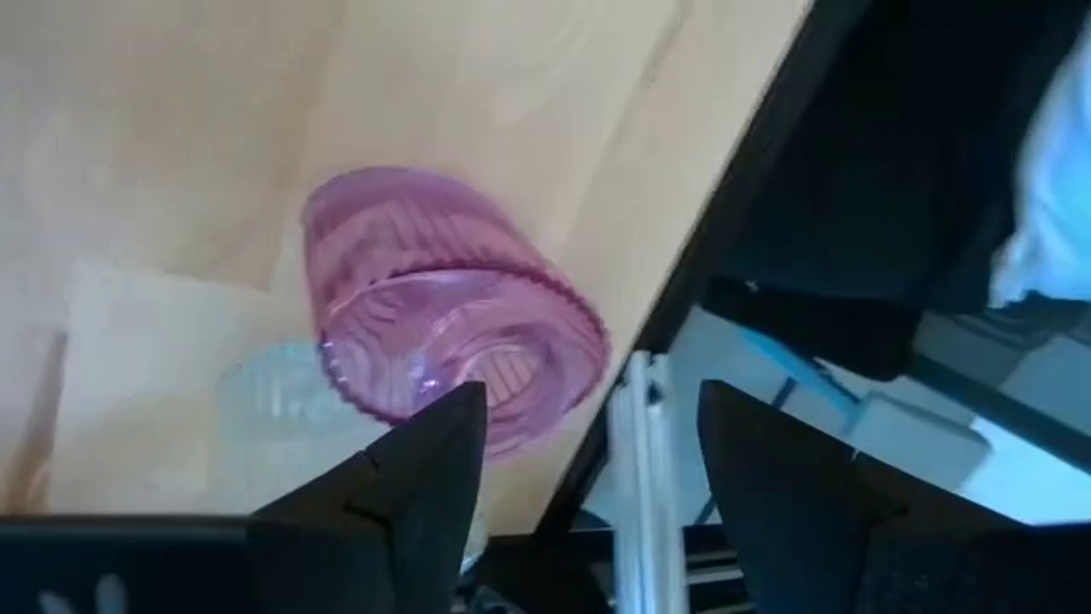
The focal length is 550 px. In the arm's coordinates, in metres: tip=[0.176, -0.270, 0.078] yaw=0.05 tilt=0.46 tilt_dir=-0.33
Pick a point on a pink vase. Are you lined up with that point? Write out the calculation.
Pink vase: at (454, 316)
Spot straight below the gripper: (551, 349)
Offset right in the picture ~ -0.021 m
Offset up in the picture ~ 0.012 m
Picture right, in the arm's axes = (cos(yaw), sin(yaw)) = (cos(0.05), sin(0.05)) = (0.999, 0.050)
Picture up, in the arm's axes = (-sin(yaw), cos(yaw)) = (-0.050, 0.999)
Move = offset right * picture right + offset up * picture up = -0.021 * (0.999, 0.050) + 0.012 * (-0.050, 0.999) = (-0.022, 0.011) m
Goal = tip + move = (0.176, -0.270) + (-0.022, 0.011) = (0.154, -0.259) m
Distance to move = sqrt((-0.022)**2 + 0.011**2) = 0.025 m
Lined up (within 0.02 m)? 0.025 >= 0.02, so no
